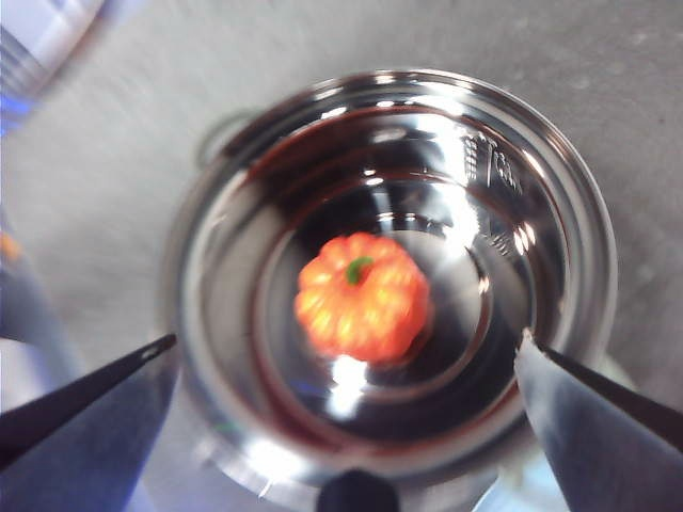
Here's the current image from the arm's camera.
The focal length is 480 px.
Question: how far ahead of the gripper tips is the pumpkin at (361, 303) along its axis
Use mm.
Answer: ~124 mm

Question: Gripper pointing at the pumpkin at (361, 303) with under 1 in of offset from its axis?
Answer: no

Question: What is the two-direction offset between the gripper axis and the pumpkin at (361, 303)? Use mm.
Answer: 7 mm right; 50 mm down

